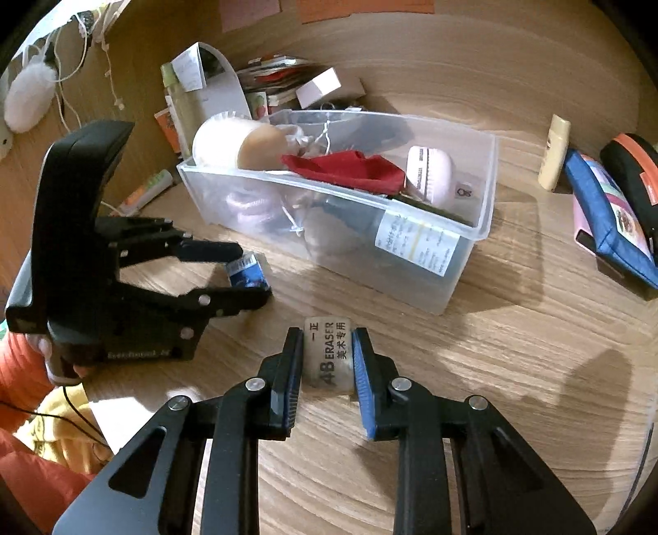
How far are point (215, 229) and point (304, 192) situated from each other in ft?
0.509

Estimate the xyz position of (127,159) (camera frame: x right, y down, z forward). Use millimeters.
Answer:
(-366, -210, 327)

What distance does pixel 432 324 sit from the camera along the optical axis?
0.145m

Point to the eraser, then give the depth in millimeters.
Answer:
[327, 354], 114 millimeters

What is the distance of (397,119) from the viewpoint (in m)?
0.208

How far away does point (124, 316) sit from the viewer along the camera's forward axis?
9.5 cm

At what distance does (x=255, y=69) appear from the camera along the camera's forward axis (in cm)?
27.4

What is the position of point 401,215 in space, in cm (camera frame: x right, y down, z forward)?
(3.4, -2.6, 10.8)

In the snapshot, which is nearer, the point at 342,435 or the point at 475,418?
the point at 475,418

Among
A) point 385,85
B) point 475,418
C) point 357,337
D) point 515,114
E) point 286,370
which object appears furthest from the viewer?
point 385,85

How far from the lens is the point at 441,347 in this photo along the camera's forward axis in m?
0.134

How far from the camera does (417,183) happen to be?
0.154 meters

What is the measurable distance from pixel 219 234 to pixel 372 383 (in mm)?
219

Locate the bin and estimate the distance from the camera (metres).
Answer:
(452, 283), 0.122 metres

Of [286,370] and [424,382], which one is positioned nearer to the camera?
[286,370]

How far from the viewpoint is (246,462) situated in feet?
0.153

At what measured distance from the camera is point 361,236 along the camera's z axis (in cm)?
13.8

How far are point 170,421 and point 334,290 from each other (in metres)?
0.134

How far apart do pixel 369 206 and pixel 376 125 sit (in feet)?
0.545
